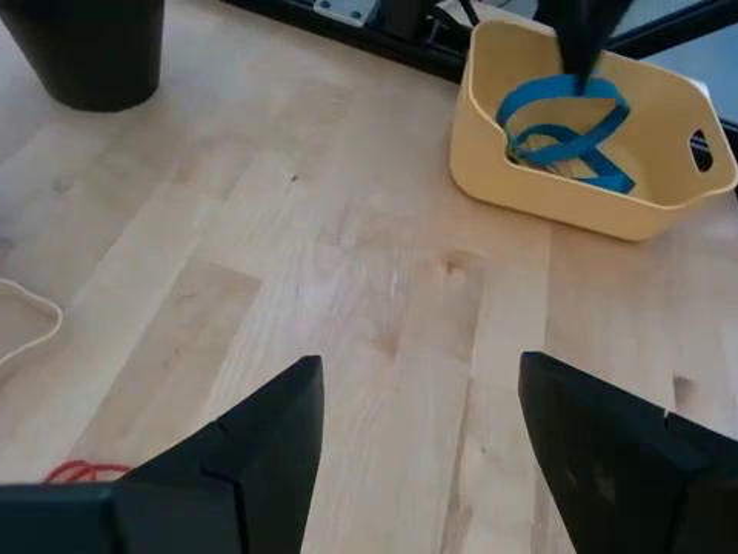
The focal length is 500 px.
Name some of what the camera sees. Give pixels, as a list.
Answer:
- red band [85,471]

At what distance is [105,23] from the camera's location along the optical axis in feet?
1.010

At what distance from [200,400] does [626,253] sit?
1.104 feet

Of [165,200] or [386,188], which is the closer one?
[165,200]

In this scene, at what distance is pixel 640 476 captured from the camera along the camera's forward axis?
0.066 meters

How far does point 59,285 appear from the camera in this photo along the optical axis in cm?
28.6

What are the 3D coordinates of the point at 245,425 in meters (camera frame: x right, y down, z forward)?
(-0.018, 0.022, 0.072)

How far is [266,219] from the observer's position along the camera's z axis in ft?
1.128

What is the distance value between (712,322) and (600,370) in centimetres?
12.0

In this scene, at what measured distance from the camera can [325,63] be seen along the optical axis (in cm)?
45.9

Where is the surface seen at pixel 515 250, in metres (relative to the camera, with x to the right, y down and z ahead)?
(0.110, -0.020, 0.374)

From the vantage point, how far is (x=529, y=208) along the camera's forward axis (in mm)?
385

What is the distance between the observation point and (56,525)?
0.036 m

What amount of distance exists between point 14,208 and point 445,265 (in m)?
0.279

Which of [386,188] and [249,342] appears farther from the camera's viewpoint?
[386,188]

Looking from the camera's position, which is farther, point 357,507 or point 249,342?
point 249,342

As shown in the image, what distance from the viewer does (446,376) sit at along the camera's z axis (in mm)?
303

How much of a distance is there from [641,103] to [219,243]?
0.372 metres
